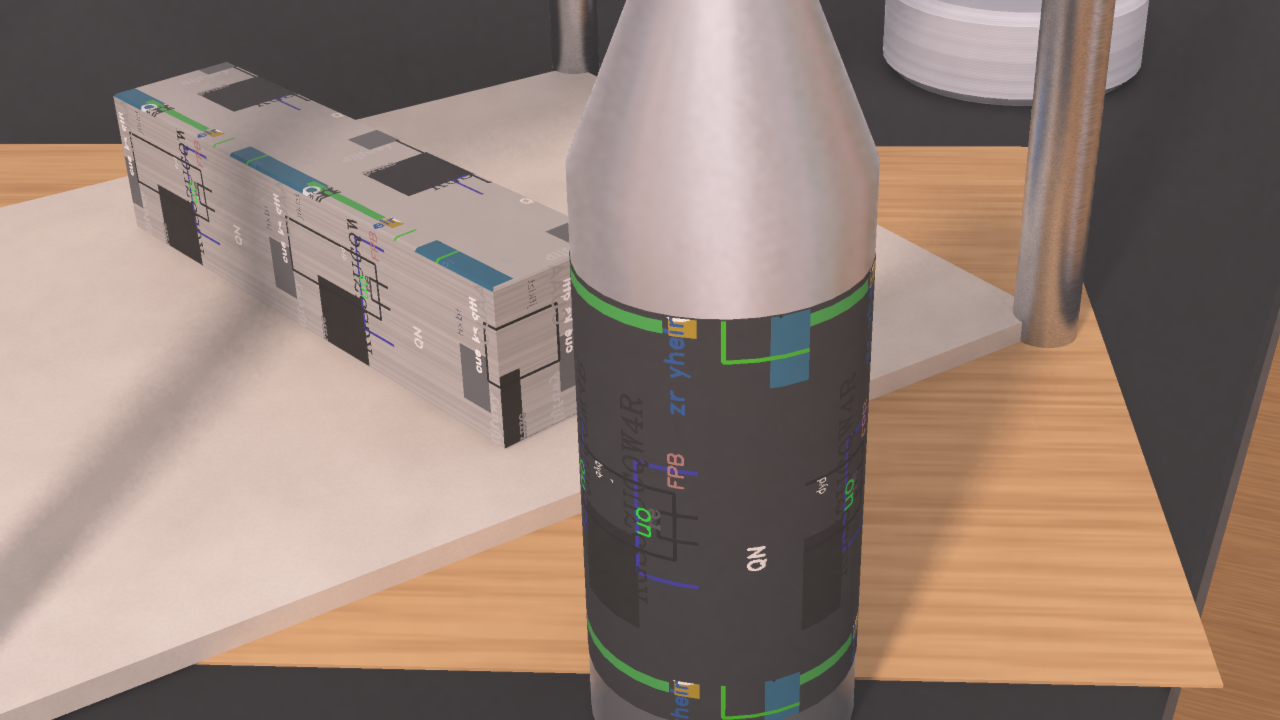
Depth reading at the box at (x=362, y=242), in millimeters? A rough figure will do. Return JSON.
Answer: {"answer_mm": 437}
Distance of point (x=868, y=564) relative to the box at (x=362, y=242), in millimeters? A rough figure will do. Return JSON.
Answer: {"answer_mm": 151}
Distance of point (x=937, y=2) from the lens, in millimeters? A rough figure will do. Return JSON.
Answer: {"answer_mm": 625}
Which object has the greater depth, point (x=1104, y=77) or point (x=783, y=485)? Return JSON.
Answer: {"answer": "point (x=1104, y=77)"}
